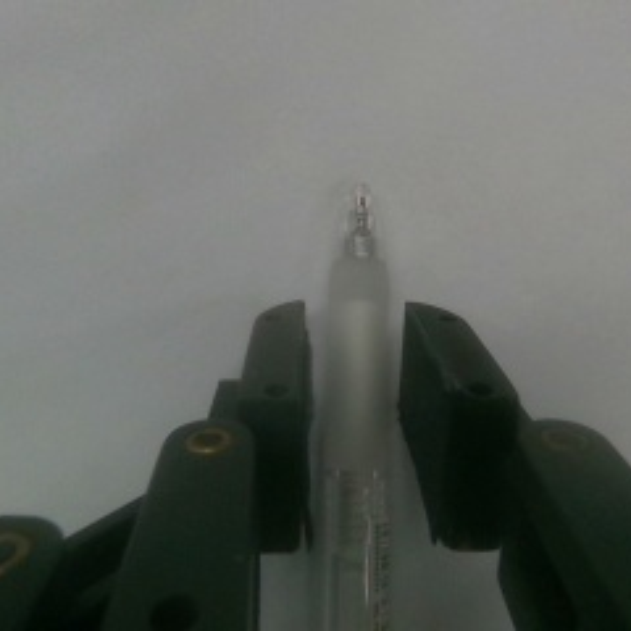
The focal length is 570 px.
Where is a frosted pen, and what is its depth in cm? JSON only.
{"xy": [350, 506], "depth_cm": 8.7}
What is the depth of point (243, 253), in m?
0.115
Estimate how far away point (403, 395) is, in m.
0.091
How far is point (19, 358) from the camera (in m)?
0.111
